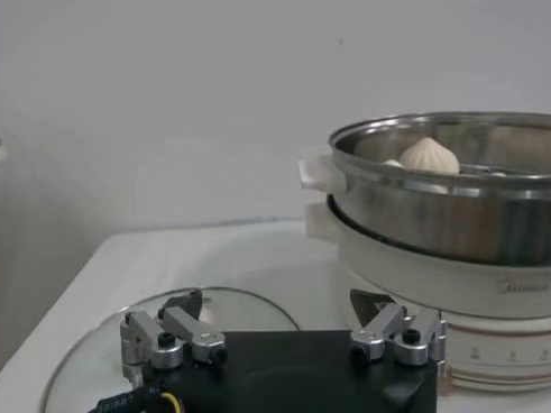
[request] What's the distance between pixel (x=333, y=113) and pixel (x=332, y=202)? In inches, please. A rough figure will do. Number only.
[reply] 13
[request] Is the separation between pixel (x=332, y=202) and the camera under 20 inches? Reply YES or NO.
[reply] YES
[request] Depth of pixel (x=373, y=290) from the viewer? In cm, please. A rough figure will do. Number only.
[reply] 37
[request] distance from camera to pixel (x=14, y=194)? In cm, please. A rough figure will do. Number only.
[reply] 71
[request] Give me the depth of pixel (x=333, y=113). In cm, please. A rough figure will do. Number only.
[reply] 69
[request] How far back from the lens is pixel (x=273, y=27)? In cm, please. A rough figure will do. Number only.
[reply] 63
